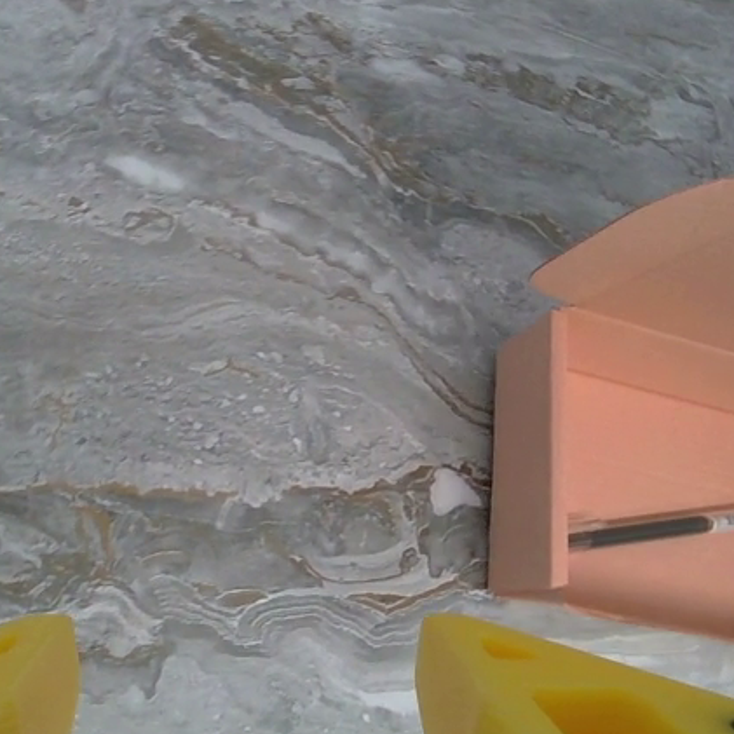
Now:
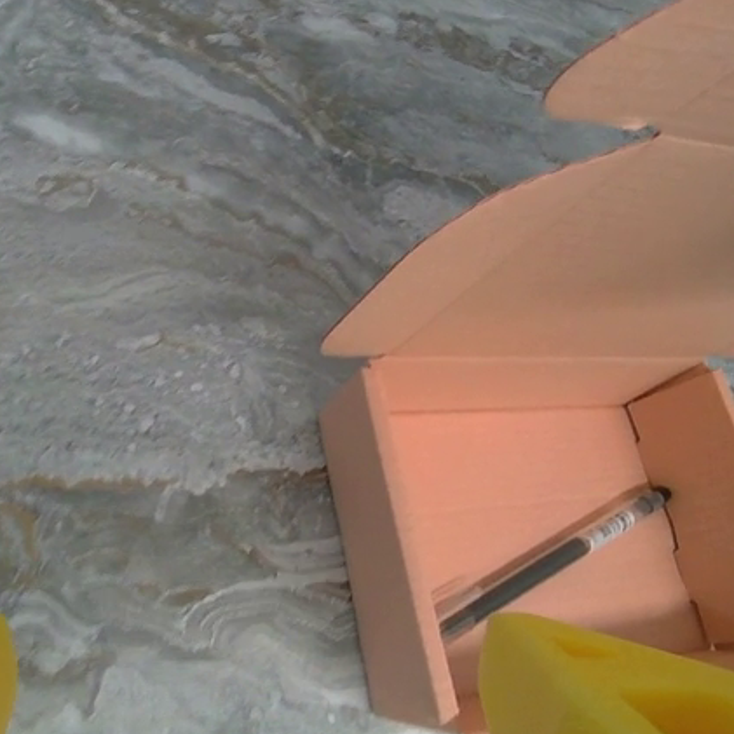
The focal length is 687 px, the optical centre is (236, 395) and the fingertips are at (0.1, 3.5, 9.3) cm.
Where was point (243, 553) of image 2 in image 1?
[293, 563]
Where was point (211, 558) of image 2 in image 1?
[264, 565]
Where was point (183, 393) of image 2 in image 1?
[246, 414]
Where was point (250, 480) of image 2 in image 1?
[303, 496]
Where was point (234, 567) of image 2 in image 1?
[284, 575]
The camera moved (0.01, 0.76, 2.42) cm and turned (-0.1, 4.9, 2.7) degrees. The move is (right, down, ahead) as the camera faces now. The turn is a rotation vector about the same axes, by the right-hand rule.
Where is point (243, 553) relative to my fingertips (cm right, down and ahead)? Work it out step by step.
Match in image 1: (293, 563)
Lens distortion: small
Without the rotation = (293, 563) rotated by (0.1, -4.9, -2.7) degrees = (242, 560)
Disparity in y = 560 - 553 = 7 px, too small to triangulate
Estimated depth ≈ 21.8 cm
Right of the camera = (x - centre x) · depth / focal length = (243 - 236) · 21.8 / 687 = 0.2 cm
Down from the camera = (y - centre y) · depth / focal length = (553 - 395) · 21.8 / 687 = 5.0 cm
From the fingertips = (right, down, depth) - fingertips = (0.2, 5.0, 21.8) - (0.1, 3.5, 9.3) = (0.1, 1.5, 12.5) cm
Between the fingers? no
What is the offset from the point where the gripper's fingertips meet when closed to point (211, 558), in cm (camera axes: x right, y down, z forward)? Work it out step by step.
Match in image 1: (264, 565)
Lens distortion: small
Without the rotation = (264, 565) rotated by (0.1, -4.9, -2.7) degrees = (213, 564)
Disparity in y = 564 - 558 = 6 px, too small to triangulate
Estimated depth ≈ 21.4 cm
Right of the camera = (x - centre x) · depth / focal length = (211 - 236) · 21.4 / 687 = -0.8 cm
Down from the camera = (y - centre y) · depth / focal length = (558 - 395) · 21.4 / 687 = 5.1 cm
From the fingertips = (right, down, depth) - fingertips = (-0.8, 5.1, 21.4) - (0.1, 3.5, 9.3) = (-0.9, 1.6, 12.1) cm
Between the fingers? no
